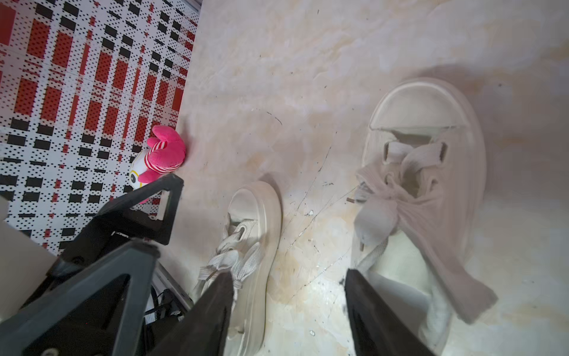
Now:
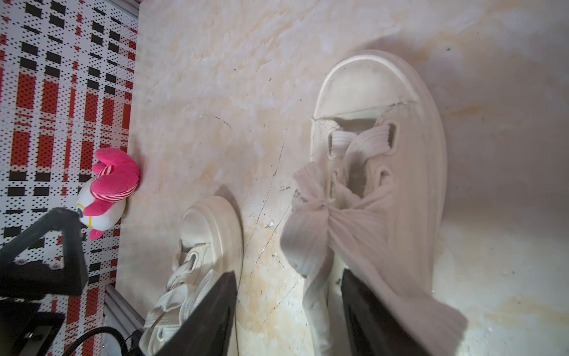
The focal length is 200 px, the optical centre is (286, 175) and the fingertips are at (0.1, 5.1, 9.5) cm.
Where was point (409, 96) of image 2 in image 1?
[462, 123]
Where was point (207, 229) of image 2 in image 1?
[256, 208]
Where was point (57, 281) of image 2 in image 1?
[155, 229]
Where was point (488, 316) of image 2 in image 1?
[505, 315]
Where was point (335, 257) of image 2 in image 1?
[391, 237]
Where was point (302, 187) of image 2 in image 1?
[369, 181]
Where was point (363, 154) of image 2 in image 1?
[418, 163]
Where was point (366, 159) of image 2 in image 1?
[420, 168]
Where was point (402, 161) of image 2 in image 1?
[450, 173]
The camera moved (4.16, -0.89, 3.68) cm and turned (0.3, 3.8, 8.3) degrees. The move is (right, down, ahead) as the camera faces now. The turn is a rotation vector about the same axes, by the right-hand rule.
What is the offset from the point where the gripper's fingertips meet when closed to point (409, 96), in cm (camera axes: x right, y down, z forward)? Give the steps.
In image 1: (462, 123)
Lens distortion: small
Corrected for the turn = (462, 123) rotated by (-0.3, -3.8, -8.3) degrees = (431, 104)
Disparity in x = 431 - 409 = 22 px
Pixels from centre = 431 - 286 = 145 px
Depth = (focal length * move right - pixels from centre * move ahead) / disparity = (200 * 4.16 - 145 * 3.68) / 22 = (832 - 533.6) / 22 = 298.4 / 22 = 13.6 cm
Right of the camera ≈ 8.4 cm
Down from the camera ≈ -4.9 cm
Offset = (right, down, depth) - fingertips = (8.4, -4.9, 13.6) - (0.1, 5.1, 9.5) = (8.3, -10.0, 4.1) cm
Between the fingers? no
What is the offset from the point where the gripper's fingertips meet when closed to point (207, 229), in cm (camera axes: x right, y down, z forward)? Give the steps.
In image 1: (256, 208)
Lens distortion: small
Corrected for the turn = (256, 208) rotated by (-0.3, -3.8, -8.3) degrees = (248, 214)
Disparity in x = 248 - 207 = 41 px
Pixels from centre = 248 - 286 = -38 px
Depth = (focal length * move right - pixels from centre * move ahead) / disparity = (200 * 4.16 - (-38) * 3.68) / 41 = (832 - (-139.84)) / 41 = 971.84 / 41 = 23.7 cm
Right of the camera ≈ -9.4 cm
Down from the camera ≈ 6.1 cm
Offset = (right, down, depth) - fingertips = (-9.4, 6.1, 23.7) - (0.1, 5.1, 9.5) = (-9.5, 1.0, 14.2) cm
Between the fingers? no
